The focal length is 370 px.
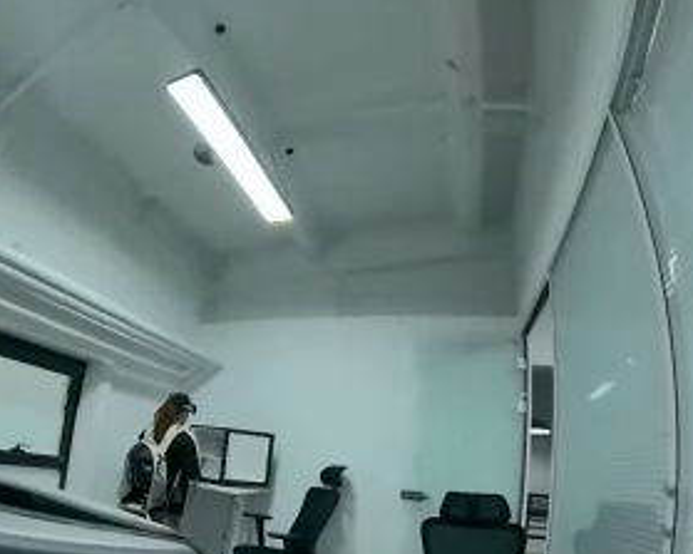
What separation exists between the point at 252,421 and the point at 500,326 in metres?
2.327

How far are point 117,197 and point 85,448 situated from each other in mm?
2174

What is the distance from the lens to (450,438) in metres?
2.656

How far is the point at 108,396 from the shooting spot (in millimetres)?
2705

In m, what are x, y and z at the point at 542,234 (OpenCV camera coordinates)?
(1.212, -0.309, 2.321)

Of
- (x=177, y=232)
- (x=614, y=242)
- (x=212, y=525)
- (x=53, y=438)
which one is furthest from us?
(x=177, y=232)

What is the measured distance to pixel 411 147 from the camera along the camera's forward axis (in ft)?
10.028

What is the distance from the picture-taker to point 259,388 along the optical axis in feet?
10.807

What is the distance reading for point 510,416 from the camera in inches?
103.77

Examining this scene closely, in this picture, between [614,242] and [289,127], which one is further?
[289,127]

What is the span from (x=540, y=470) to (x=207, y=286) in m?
3.662

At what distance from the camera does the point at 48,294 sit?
6.623 feet

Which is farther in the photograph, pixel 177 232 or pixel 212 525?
pixel 177 232

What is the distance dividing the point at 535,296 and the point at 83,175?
348.5 cm

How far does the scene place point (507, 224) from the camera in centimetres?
353.0

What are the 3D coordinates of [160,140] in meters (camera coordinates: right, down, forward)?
(-1.421, -1.155, 2.859)

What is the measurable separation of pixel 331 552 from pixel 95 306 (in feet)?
8.519

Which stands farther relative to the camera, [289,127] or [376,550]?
[289,127]

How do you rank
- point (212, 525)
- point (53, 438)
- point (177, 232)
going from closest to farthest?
point (53, 438)
point (212, 525)
point (177, 232)

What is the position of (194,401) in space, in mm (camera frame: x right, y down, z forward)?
(-1533, 1192, 3424)

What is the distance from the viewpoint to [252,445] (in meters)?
2.735

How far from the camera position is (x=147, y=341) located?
9.392 ft

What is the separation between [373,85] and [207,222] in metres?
2.043
